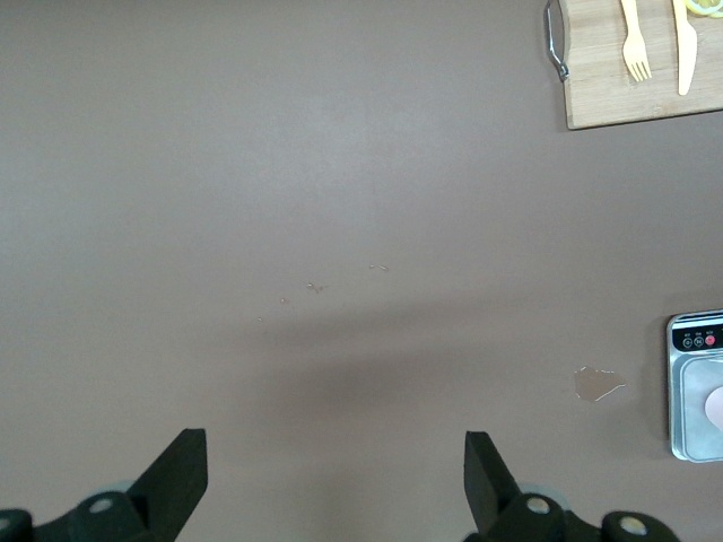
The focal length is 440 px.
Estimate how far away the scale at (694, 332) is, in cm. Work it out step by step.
Real size ≈ 19.5 cm
Opposite edges: (695, 313), (695, 461)
Size in the image = 461 − 313 = 148 px
Distance from the camera = focal length × real size / size in the image = 440 × 19.5 / 148 = 58.0 cm
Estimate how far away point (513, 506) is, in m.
0.105
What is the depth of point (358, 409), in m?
0.596
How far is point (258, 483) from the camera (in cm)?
61.1
